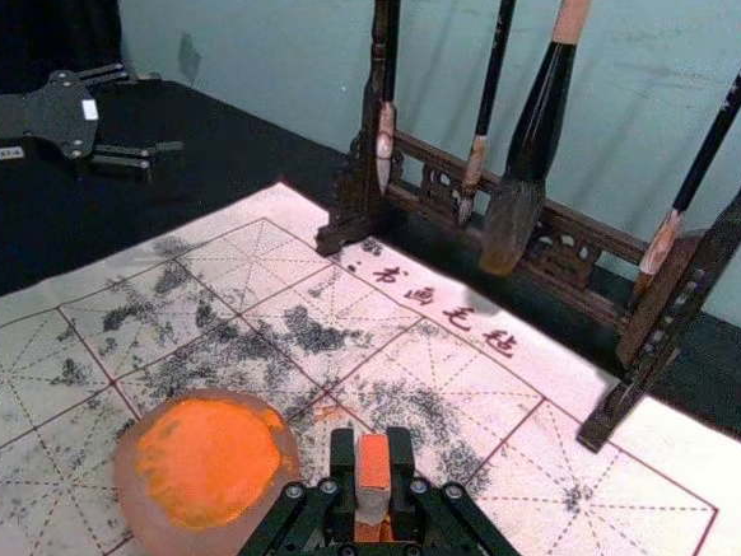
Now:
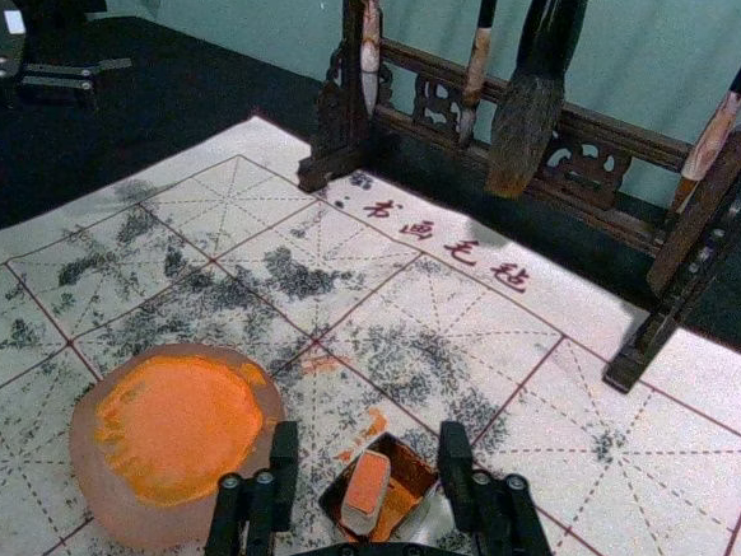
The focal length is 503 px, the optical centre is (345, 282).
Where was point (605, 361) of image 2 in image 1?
[579, 423]
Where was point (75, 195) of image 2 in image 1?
[118, 248]
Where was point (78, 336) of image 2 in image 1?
[120, 377]
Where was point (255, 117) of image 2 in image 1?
[279, 184]
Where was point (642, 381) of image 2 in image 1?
[610, 442]
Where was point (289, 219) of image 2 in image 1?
[307, 280]
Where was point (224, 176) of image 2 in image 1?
[250, 237]
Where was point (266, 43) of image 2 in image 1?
[292, 115]
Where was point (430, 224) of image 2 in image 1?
[432, 291]
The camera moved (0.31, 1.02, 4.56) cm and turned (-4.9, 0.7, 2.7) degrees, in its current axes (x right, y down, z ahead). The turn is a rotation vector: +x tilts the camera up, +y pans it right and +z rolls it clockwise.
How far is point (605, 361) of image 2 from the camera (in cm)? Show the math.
Same point in image 1: (579, 423)
Lens distortion: small
Without the rotation = (579, 423) rotated by (4.9, -0.7, -2.7) degrees = (572, 366)
Disparity in x = 572 - 605 = -33 px
Pixels from centre = 572 - 345 = 227 px
Depth = (focal length * move right - pixels from centre * move ahead) / disparity = (503 * 0.31 - 227 * 4.56) / (-33) = (155.93 - 1035.12) / (-33) = -879.19 / (-33) = 26.6 cm
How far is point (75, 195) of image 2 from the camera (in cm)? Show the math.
Same point in image 1: (118, 248)
Lens distortion: small
Without the rotation = (118, 248) rotated by (4.9, -0.7, -2.7) degrees = (106, 215)
Disparity in x = 106 - 75 = 31 px
Pixels from centre = 106 - 345 = -239 px
Depth = (focal length * move right - pixels from centre * move ahead) / disparity = (503 * 0.31 - (-239) * 4.56) / 31 = (155.93 - (-1089.84)) / 31 = 1245.77 / 31 = 40.2 cm
